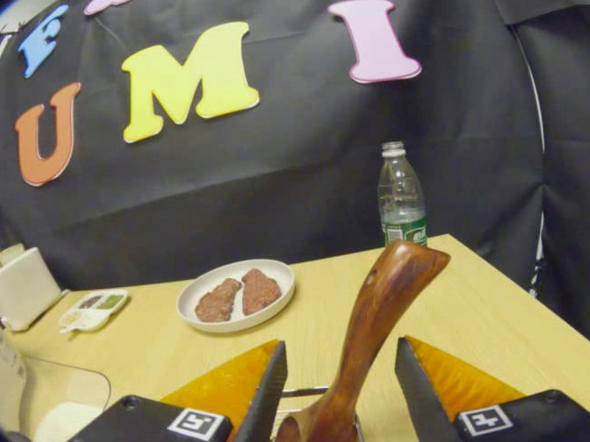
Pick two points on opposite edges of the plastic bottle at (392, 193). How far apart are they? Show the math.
Actual size ~ 5.8 cm
Edge pixels: (377, 195), (422, 192)
Size in the image = sqrt((422 - 377)**2 + (195 - 192)**2) = 45 px
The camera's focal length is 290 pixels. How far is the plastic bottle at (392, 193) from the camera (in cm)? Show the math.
Distance from the camera = focal length * actual size / size in the image = 290 * 5.8 / 45 = 37.4 cm
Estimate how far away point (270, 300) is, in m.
0.399
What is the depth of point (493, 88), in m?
0.566
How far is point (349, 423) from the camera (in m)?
0.106
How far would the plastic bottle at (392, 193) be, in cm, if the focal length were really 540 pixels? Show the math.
Distance from the camera = focal length * actual size / size in the image = 540 * 5.8 / 45 = 69.6 cm
